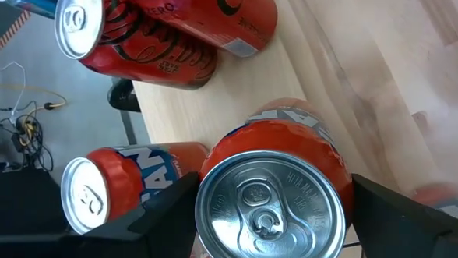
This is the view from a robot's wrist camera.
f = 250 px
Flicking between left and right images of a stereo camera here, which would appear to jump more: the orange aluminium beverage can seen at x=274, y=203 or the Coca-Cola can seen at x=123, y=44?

The orange aluminium beverage can.

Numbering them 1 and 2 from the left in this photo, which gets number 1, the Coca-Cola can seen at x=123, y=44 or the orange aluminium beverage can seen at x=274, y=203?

The Coca-Cola can.

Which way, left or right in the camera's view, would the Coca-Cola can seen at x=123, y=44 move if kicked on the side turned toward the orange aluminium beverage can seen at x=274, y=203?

Left.

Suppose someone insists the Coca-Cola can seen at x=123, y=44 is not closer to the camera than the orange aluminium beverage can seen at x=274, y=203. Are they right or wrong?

Right.

